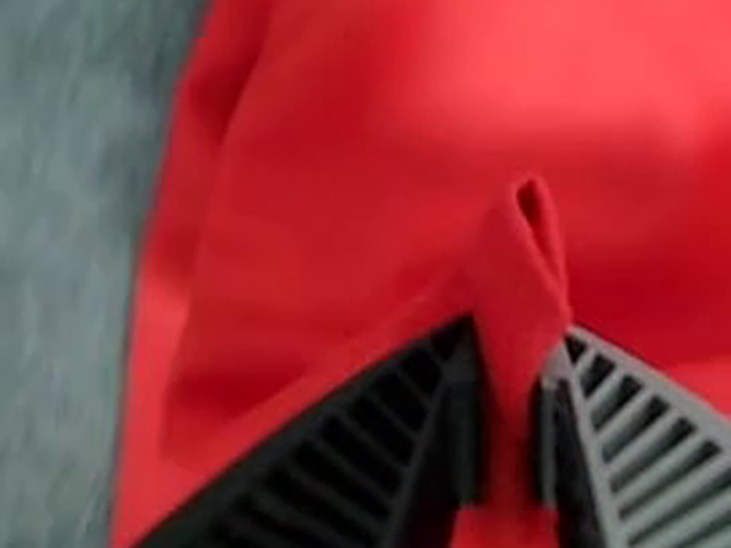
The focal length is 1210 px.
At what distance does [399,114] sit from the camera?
18.9 centimetres

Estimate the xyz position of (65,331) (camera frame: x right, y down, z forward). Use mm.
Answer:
(-47, 9, 206)

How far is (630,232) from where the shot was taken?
190 mm

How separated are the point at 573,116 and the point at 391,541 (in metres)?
0.105

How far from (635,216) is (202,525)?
109mm

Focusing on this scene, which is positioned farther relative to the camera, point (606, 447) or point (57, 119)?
point (57, 119)

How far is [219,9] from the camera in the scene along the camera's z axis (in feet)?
0.655

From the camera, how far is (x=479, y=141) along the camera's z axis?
0.617 ft

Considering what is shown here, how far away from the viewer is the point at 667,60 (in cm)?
19.0

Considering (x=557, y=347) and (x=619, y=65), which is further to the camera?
(x=619, y=65)

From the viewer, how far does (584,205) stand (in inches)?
7.45

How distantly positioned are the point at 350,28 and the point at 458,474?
0.295 feet

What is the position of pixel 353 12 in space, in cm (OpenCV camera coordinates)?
(-0.2, -4.1, 19.1)

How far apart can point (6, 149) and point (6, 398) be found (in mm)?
40

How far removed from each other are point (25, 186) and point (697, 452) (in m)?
0.137

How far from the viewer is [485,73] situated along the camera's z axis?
0.616ft

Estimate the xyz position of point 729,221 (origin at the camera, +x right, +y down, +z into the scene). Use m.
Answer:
(0.058, -0.008, 0.190)

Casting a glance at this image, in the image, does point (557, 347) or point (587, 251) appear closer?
point (557, 347)

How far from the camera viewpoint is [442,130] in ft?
0.619

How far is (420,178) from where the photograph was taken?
0.190m
